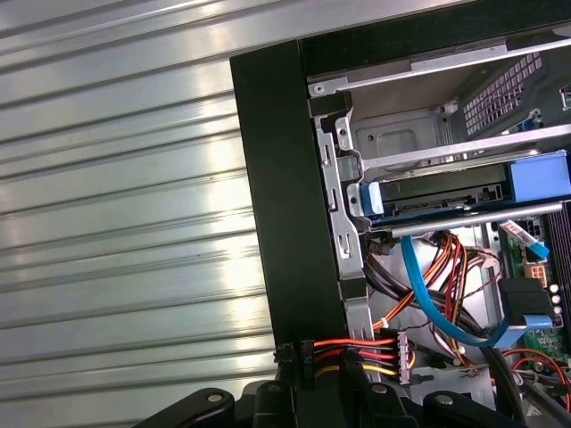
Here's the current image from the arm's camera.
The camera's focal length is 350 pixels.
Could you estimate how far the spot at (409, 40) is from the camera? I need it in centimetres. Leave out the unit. 16.7
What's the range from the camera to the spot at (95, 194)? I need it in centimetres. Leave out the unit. 37.8
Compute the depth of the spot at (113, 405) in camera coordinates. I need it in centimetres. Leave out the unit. 37.7
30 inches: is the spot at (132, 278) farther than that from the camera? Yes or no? no
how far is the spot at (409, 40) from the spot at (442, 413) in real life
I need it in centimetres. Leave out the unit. 15.7
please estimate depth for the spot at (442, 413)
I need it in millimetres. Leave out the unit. 95
